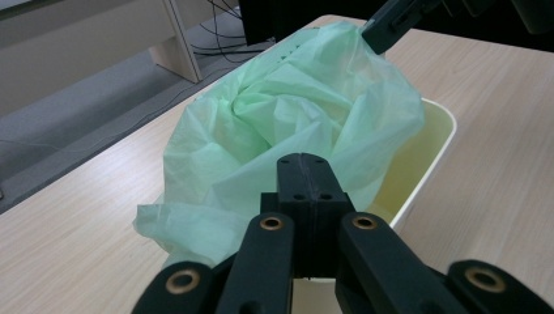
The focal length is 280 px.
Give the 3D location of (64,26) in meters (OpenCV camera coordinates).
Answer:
(-0.931, -0.575, 1.234)

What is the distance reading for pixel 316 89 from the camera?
196mm

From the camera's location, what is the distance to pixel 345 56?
0.211m

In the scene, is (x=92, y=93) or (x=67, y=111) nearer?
(x=67, y=111)

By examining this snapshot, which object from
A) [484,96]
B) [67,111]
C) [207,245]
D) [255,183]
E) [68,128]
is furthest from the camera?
[67,111]

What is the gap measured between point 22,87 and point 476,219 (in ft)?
5.432

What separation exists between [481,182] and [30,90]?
1657 millimetres

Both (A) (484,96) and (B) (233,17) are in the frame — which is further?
(B) (233,17)

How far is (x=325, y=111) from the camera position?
0.633 ft

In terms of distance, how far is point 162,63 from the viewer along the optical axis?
2.044m

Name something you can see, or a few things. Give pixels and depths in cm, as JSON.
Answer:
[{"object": "bag", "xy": [288, 111], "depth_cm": 18.4}]

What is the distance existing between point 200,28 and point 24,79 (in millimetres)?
1398

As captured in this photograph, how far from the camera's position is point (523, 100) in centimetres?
39.8

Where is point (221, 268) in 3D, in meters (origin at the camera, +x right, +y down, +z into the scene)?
(-0.012, 0.025, 0.063)

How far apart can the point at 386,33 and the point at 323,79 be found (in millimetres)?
62

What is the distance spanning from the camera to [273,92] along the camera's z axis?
20.3cm

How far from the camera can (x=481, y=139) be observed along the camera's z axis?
35.8 cm

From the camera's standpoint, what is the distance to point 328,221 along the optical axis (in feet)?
0.264
